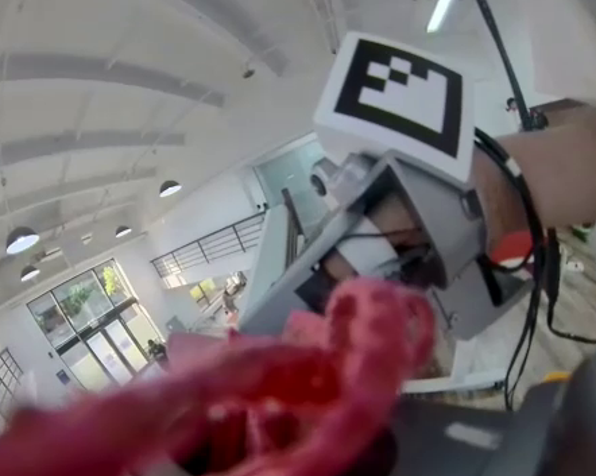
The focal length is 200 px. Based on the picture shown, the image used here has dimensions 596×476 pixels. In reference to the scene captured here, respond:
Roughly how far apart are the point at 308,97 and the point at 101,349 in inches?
348.13

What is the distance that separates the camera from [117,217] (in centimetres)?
520.7

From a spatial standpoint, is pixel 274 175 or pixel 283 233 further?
pixel 274 175

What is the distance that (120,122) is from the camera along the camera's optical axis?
257.0 cm

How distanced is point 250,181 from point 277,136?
1817 millimetres

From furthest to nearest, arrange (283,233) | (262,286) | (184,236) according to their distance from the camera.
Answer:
1. (184,236)
2. (283,233)
3. (262,286)

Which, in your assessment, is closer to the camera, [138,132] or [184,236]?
[138,132]

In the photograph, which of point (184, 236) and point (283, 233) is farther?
point (184, 236)

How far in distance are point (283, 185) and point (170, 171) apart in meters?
3.236

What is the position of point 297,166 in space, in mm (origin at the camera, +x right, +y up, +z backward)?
(17, 1977, -5618)

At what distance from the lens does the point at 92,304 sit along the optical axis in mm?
4105

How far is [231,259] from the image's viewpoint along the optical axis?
17.554 feet

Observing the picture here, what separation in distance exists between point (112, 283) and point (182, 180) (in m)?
4.410

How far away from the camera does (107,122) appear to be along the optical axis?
7.595 feet

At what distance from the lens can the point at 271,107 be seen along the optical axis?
12.654 ft

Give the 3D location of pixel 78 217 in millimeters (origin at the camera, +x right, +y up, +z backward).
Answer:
(-5793, 832, -3552)

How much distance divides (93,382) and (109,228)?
5095 mm

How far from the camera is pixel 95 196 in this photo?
3667 millimetres

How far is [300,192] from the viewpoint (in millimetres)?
5845

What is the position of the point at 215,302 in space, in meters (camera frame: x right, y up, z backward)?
(-3.613, -2.835, -8.065)

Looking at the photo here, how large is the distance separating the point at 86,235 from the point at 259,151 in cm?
481.5

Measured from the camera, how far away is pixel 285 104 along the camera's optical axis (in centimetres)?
379.6

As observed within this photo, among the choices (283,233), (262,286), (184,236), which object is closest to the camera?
(262,286)
